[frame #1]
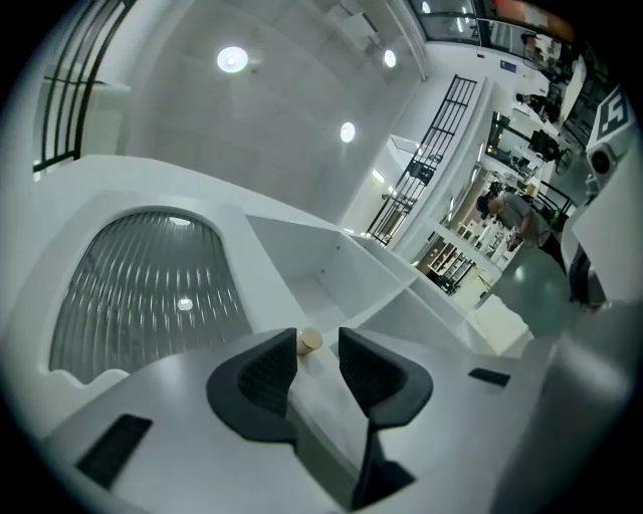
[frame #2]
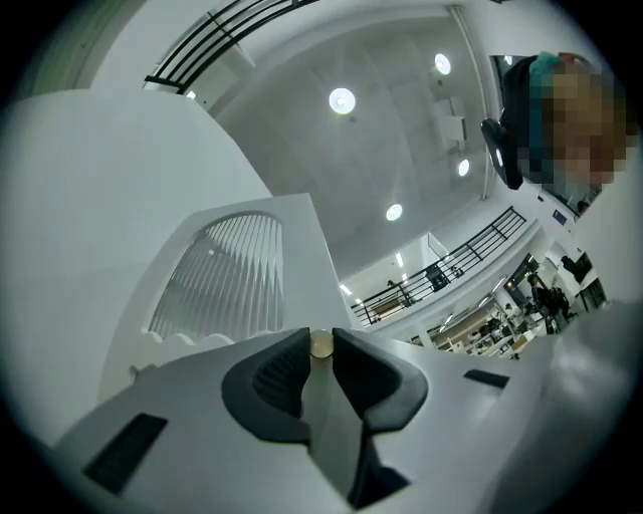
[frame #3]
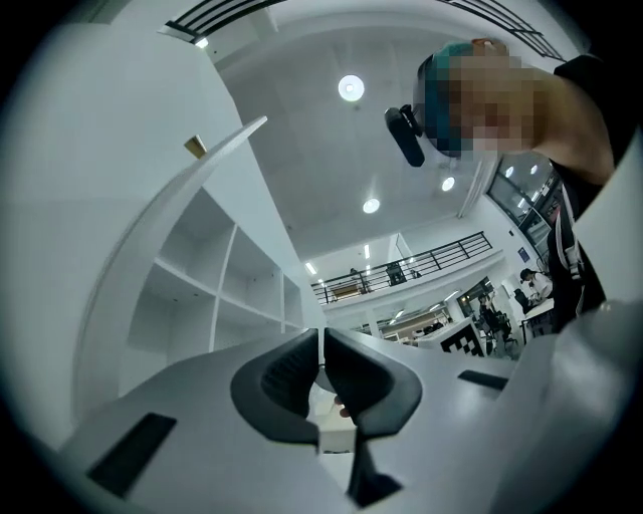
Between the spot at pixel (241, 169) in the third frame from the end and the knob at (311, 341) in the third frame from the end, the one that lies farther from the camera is the spot at pixel (241, 169) in the third frame from the end.
